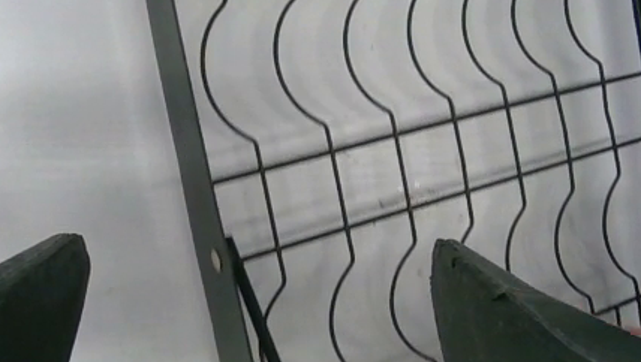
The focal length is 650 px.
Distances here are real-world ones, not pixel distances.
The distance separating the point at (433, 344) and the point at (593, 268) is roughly 12 cm.
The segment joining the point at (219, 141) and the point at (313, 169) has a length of 5 cm.
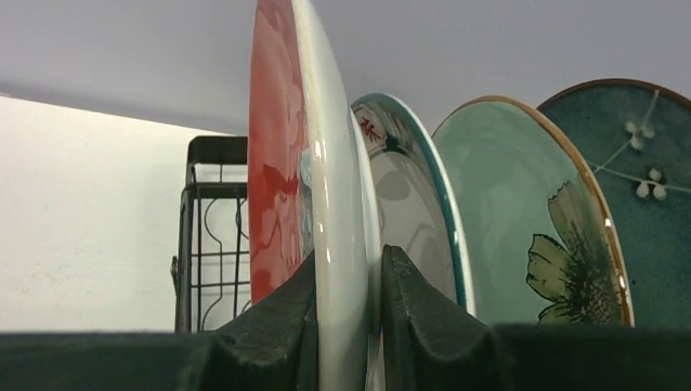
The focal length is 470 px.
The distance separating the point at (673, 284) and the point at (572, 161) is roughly 9 cm.
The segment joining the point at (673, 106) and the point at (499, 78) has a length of 37 cm.
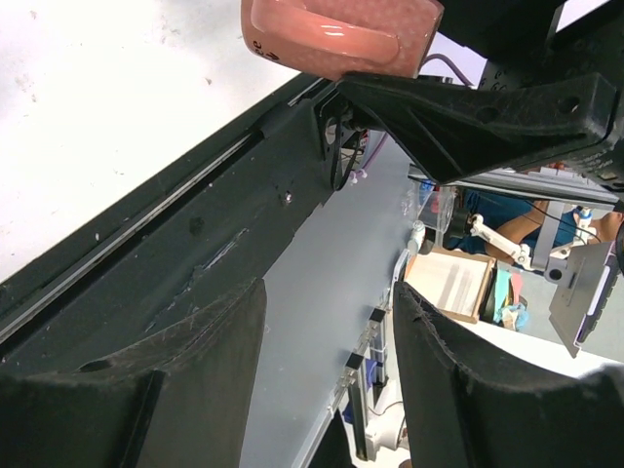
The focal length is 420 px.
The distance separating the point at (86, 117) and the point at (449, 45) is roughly 34 cm.
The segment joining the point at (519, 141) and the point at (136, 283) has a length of 26 cm.
